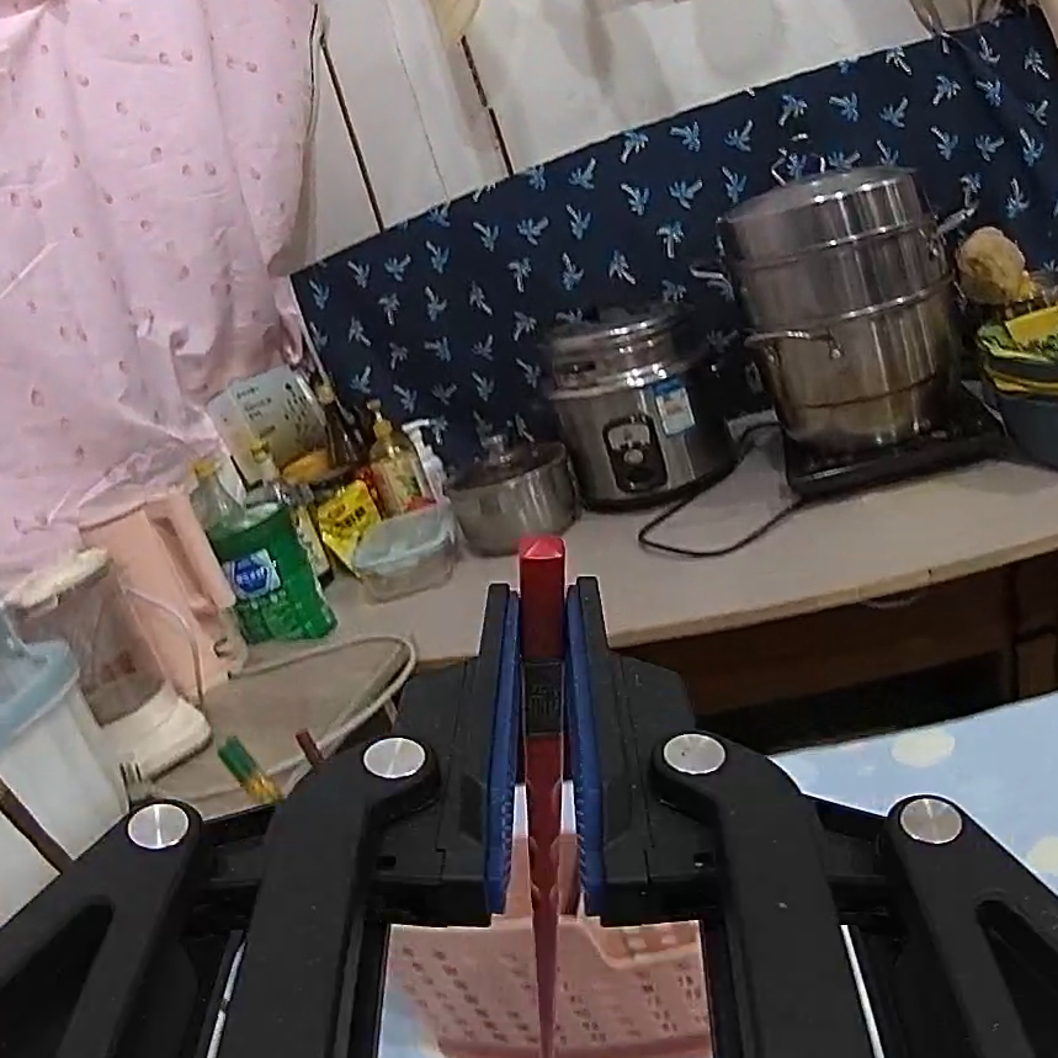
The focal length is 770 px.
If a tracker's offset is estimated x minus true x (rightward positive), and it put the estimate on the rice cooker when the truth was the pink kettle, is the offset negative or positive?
positive

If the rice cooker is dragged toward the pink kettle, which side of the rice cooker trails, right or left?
right

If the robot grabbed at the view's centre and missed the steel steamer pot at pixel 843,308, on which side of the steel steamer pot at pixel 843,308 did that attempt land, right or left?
left

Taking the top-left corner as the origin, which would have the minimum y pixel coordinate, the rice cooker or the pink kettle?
the rice cooker

